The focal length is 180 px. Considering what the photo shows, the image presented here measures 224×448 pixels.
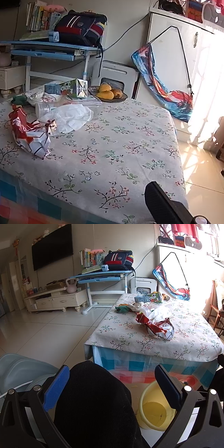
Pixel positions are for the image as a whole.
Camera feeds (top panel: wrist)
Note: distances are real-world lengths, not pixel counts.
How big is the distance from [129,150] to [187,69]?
3.749ft

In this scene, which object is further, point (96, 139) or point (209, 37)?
point (209, 37)

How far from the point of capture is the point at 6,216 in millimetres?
347

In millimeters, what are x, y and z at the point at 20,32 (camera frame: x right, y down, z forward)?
(-944, -913, 1629)

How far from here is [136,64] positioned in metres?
1.30

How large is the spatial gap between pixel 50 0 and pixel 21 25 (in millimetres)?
435

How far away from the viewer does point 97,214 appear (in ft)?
0.80

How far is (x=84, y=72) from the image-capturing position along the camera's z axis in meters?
1.44

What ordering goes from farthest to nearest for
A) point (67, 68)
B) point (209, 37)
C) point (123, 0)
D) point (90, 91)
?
point (67, 68) → point (123, 0) → point (209, 37) → point (90, 91)

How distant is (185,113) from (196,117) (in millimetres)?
138

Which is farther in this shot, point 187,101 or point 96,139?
point 187,101

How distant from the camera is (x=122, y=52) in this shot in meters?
1.56

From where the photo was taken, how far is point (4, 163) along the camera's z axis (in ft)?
0.86

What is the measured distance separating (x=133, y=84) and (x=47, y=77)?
782 millimetres

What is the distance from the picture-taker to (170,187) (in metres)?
0.27

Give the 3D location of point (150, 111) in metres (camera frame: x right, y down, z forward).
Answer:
(0.136, -0.004, 0.616)

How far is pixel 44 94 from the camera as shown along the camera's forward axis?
0.40 metres
